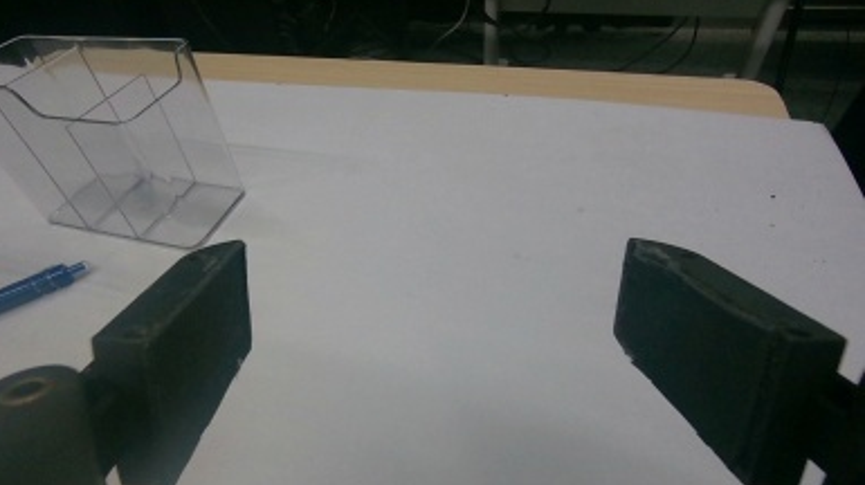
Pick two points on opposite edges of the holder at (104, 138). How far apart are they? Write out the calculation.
True size ≈ 11.3 cm
Opposite edges: (85, 227), (90, 36)
Apparent size = √((90 − 85)² + (227 − 36)²) = 191 px
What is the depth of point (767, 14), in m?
1.296
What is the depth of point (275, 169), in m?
0.338
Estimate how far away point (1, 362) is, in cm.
24.1
